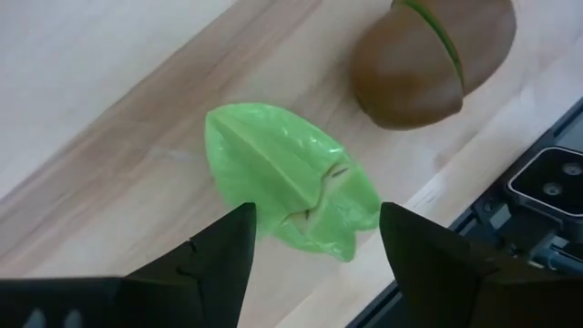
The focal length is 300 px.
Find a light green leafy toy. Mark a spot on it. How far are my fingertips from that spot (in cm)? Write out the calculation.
Where the fingertips would meet: at (321, 218), depth ≈ 11.0 cm
Light green leafy toy: at (291, 179), depth ≈ 11.1 cm
Ahead = object depth - fingertip depth = 11.1 - 11.0 = 0.1 cm
Right of the fingertips ≈ -1.1 cm
Down from the fingertips ≈ -1.4 cm
Total distance = sqrt(ahead^2 + right^2 + down^2) = sqrt(0.1^2 + (-1.1)^2 + (-1.4)^2) = 1.8 cm
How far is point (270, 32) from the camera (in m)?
0.121
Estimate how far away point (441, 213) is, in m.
0.190
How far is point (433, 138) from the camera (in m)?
0.169
